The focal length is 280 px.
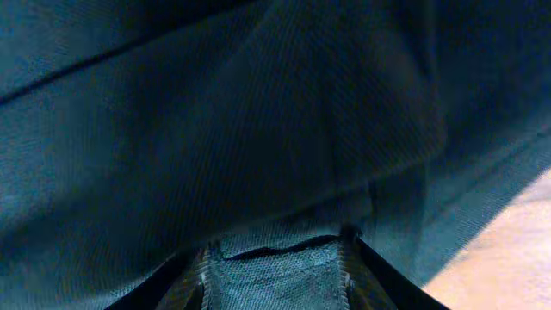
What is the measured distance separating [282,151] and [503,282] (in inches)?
4.18

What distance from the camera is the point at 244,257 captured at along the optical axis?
0.320 feet

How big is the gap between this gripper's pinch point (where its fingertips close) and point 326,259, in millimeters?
20

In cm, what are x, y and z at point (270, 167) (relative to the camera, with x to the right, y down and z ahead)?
(-0.1, 0.4, 8.7)

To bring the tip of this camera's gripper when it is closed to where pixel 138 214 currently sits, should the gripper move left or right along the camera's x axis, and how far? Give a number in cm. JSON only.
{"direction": "left", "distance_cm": 4.4}

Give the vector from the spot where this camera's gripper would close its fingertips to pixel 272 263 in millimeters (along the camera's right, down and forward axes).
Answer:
(0, 4, 4)

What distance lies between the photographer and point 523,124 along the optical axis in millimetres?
81

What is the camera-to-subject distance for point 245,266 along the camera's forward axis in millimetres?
99

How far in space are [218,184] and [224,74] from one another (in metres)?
0.03

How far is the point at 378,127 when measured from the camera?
82 mm

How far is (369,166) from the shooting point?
8.7 cm

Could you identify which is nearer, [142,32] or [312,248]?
[142,32]

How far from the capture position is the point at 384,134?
8.3 cm

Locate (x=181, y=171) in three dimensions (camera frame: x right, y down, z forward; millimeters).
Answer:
(-28, 6, 87)

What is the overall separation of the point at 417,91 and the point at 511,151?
37 mm

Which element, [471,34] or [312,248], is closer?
[471,34]

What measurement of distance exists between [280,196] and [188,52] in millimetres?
51

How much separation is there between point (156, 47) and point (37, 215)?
2.87 inches

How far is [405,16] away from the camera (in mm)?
74

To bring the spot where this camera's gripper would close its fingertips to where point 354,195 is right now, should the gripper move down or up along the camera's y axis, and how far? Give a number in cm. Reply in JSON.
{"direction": "up", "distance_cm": 2.1}

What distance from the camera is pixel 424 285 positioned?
113mm

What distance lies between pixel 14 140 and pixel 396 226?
0.13 m

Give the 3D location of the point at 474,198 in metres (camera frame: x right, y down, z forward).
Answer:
(0.069, 0.015, 0.095)

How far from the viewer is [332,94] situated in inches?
3.16
